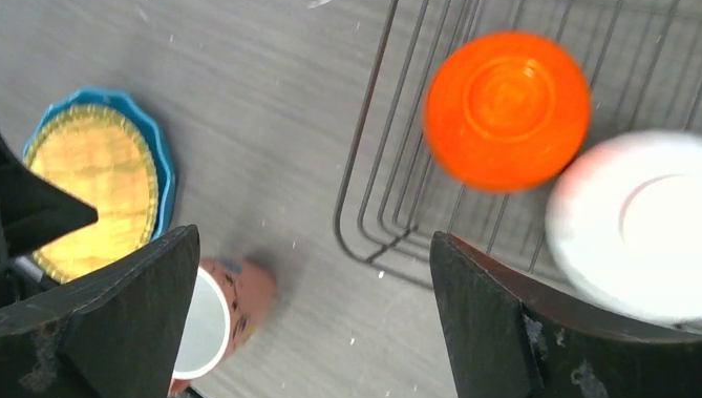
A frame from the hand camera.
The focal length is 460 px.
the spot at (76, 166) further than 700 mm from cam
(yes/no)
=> no
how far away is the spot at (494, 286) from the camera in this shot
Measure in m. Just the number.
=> 0.098
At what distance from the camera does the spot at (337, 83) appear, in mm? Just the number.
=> 388
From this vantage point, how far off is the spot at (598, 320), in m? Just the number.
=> 0.079
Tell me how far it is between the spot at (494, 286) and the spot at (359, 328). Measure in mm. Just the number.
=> 298
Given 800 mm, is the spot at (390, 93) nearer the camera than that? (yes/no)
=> yes
